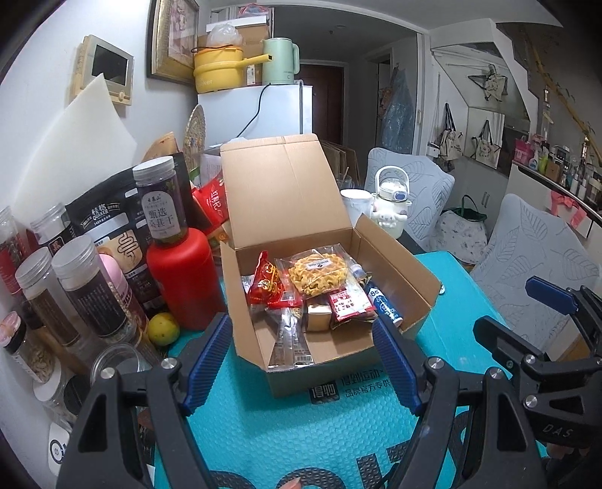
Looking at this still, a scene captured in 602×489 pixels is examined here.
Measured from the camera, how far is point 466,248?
140.5 cm

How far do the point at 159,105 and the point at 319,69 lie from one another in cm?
343.8

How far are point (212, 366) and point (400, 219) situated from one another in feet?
1.775

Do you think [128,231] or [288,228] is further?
[288,228]

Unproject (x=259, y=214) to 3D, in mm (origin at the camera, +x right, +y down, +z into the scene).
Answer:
(-73, -73, 411)

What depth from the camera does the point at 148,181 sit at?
22.4 centimetres

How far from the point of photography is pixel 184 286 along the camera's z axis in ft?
0.958

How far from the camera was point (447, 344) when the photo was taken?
1.021 feet

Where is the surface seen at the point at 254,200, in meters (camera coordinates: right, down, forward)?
(-0.085, -0.101, 0.417)

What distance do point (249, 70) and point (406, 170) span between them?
2.931 ft

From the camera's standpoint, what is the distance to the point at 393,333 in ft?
0.294

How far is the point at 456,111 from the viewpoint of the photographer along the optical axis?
4.808 feet

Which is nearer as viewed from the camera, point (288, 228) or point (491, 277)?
point (288, 228)

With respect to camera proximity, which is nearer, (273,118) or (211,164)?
(211,164)

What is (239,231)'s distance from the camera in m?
0.394

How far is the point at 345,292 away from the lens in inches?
13.43

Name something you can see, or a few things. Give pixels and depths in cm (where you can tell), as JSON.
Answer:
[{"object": "cardboard box", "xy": [319, 361]}, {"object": "teal bubble mailer", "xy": [301, 432], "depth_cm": 22.2}]

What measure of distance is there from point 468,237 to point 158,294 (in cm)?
189.8
